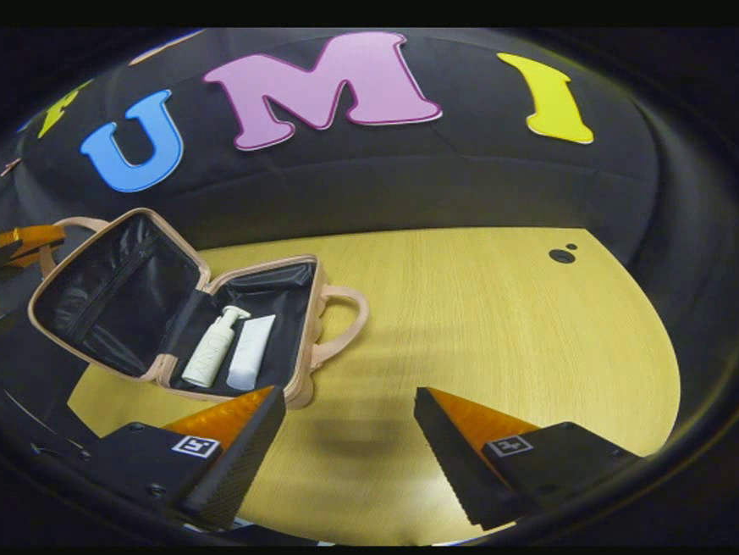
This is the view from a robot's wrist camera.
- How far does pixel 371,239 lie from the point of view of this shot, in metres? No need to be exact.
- 0.58 m
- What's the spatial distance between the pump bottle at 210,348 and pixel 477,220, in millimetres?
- 575 mm
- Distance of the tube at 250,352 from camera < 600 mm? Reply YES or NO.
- YES
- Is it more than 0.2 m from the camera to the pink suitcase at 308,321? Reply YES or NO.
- YES
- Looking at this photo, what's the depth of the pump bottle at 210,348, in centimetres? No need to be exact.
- 35 cm
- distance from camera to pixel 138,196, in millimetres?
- 446 mm
